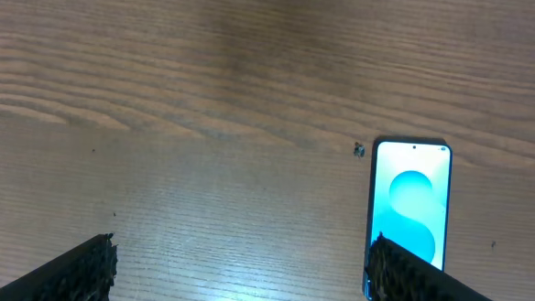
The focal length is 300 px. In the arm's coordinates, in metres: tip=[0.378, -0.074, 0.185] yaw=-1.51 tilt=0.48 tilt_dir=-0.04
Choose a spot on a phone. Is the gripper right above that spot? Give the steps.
Phone: at (411, 158)
Going straight down, the gripper lands at: (231, 188)
Error right in the picture ~ 0.172 m
Error up in the picture ~ 0.031 m
Picture right, in the arm's axes = (cos(yaw), sin(yaw)) = (cos(-1.51), sin(-1.51)) = (0.061, -0.998)
Picture up, in the arm's axes = (-sin(yaw), cos(yaw)) = (0.998, 0.061)
Move = error right * picture right + error up * picture up = 0.172 * (0.061, -0.998) + 0.031 * (0.998, 0.061) = (0.041, -0.170) m
Goal = tip + move = (0.378, -0.074) + (0.041, -0.170) = (0.419, -0.244) m
Distance to move = sqrt(0.041**2 + (-0.170)**2) = 0.175 m
Lined up (within 0.02 m)? 0.175 >= 0.02, so no
